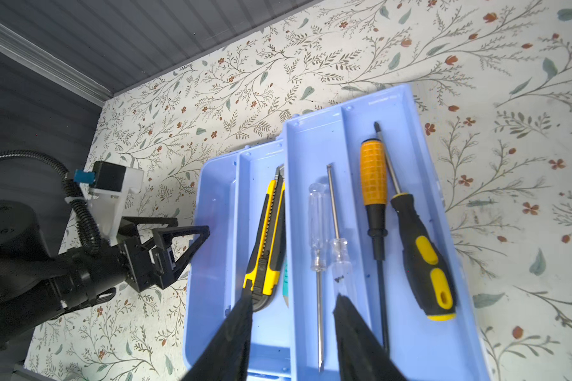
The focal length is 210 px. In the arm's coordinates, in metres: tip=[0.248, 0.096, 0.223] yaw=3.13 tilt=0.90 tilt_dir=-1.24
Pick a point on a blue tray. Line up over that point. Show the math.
Blue tray: pixel (435, 348)
Where the gripper would land: (338, 290)
Gap right in the image ≈ 0.067 m
Gap up in the image ≈ -0.038 m
Image right, in the arm's axes = (cos(yaw), sin(yaw)) = (cos(3.13), sin(3.13)) = (-1.000, 0.012)
Image up, in the arm's axes = (-sin(yaw), cos(yaw)) = (-0.012, -1.000)
Move = gap right · image right + gap up · image up = 0.067 · (-1.000, 0.012) + (-0.038) · (-0.012, -1.000) = (-0.067, 0.039) m
New position = tip + move = (0.248, 0.096) + (-0.067, 0.039) = (0.181, 0.135) m
Distance to move = √((-0.067)² + 0.039²) = 0.078 m
Already lined up (within 0.02 m)? 0.078 ≥ 0.02, so no
